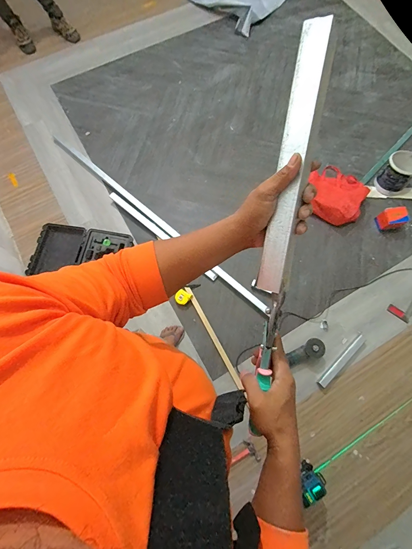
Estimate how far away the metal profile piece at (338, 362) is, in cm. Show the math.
Edges: (364, 337), (319, 387)
Real size ≈ 35.0 cm
Apparent size = √((364 - 319)² + (387 - 337)²) = 67 px
Focal length ≈ 270 px
Distance = focal length × real size / apparent size = 270 × 35.0 / 67 = 141.0 cm
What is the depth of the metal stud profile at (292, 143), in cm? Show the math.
Edges: (322, 15), (273, 293)
Real size ≈ 38.7 cm
Apparent size = √((322 - 273)² + (293 - 15)²) = 282 px
Distance = focal length × real size / apparent size = 270 × 38.7 / 282 = 37.1 cm
